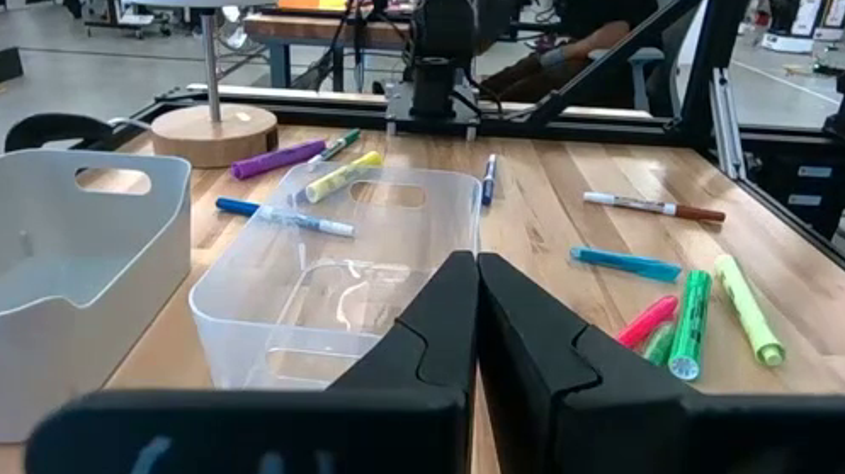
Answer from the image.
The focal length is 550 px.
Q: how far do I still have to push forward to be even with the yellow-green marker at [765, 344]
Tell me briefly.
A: The approach depth from the fingertips to the yellow-green marker at [765, 344] is about 19.8 centimetres.
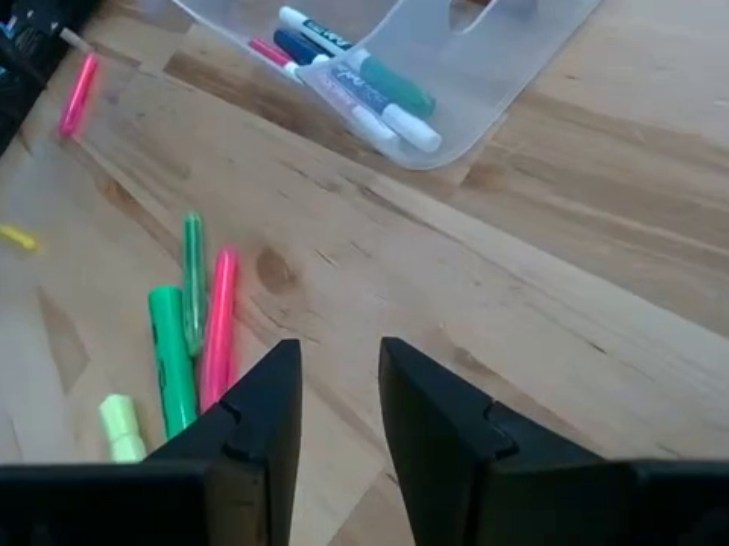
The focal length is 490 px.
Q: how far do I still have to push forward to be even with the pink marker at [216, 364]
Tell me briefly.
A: The approach depth from the fingertips to the pink marker at [216, 364] is about 10.5 centimetres.
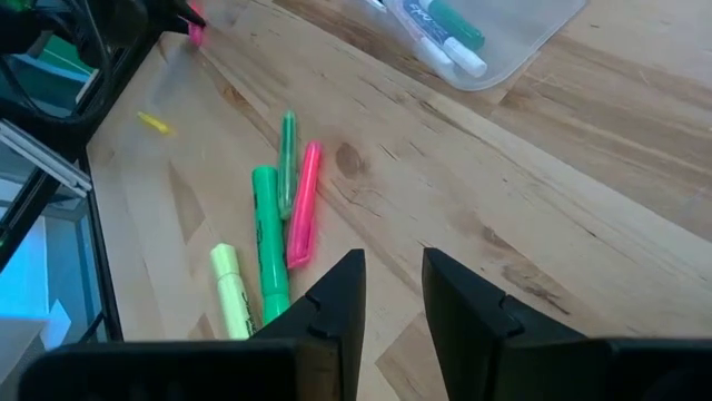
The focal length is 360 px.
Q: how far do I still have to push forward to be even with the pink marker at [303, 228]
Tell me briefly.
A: The approach depth from the fingertips to the pink marker at [303, 228] is about 10.9 centimetres.
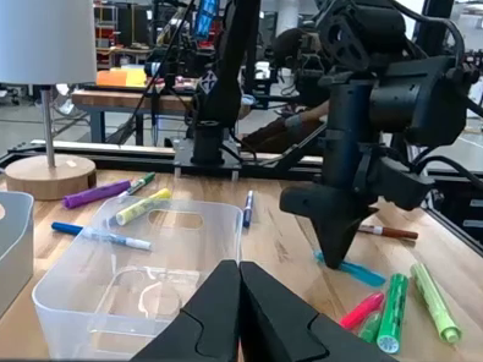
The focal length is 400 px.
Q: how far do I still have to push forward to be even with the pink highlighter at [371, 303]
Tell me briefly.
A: The approach depth from the fingertips to the pink highlighter at [371, 303] is about 23.8 centimetres.
